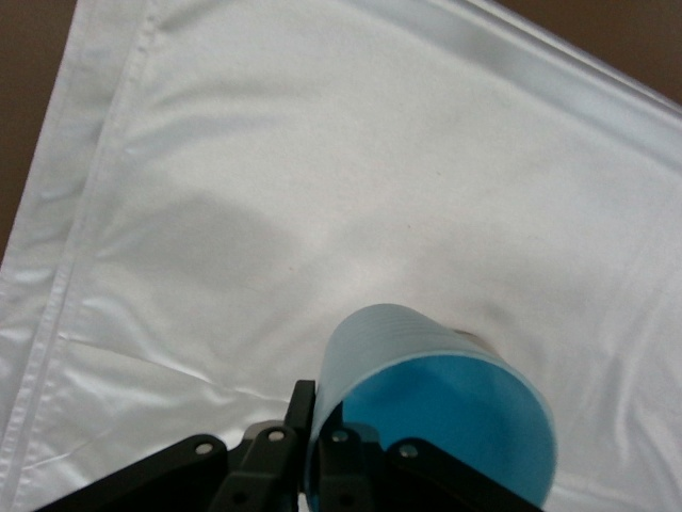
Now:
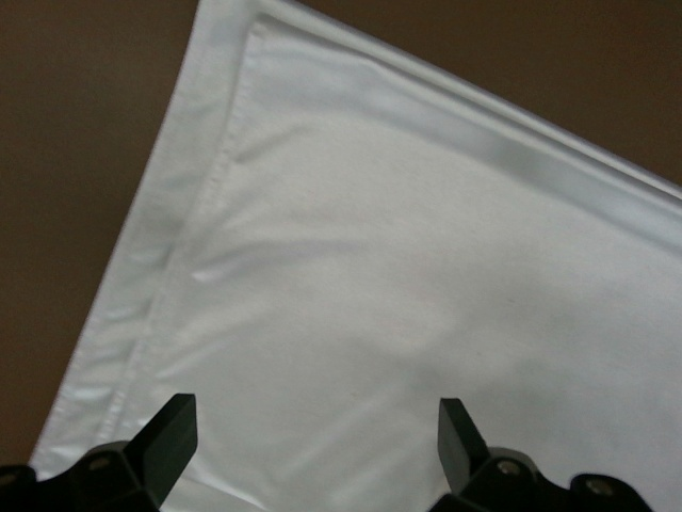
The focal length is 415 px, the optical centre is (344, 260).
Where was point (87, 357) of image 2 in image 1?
[25, 239]
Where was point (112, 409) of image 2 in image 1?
[54, 290]
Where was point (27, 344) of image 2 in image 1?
out of view
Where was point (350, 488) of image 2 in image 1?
[291, 359]
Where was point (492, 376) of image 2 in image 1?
[422, 247]
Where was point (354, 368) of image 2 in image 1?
[290, 242]
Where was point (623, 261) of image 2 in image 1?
[543, 132]
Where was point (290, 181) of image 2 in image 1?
[218, 51]
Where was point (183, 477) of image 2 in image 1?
[131, 355]
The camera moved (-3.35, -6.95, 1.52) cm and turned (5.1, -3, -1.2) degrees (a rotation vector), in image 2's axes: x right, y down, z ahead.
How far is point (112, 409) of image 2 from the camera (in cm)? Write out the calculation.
Match in image 1: (54, 290)
Lens distortion: small
Without the rotation = (54, 290) rotated by (-5.1, 3, 1.2) degrees = (82, 320)
Shift in y = 320 - 409 = -89 px
Pixels from centre = 320 - 260 = 60 px
Depth = (focal length * move down - pixels from centre * move ahead) / shift = (415 * (-6.95) - 60 * 1.52) / (-89) = (-2884.25 - 91.2) / (-89) = -2975.45 / (-89) = 33.4 cm
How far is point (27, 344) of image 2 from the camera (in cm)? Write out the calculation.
Match in image 1: out of view, so can't triangulate
Depth: about 32.2 cm
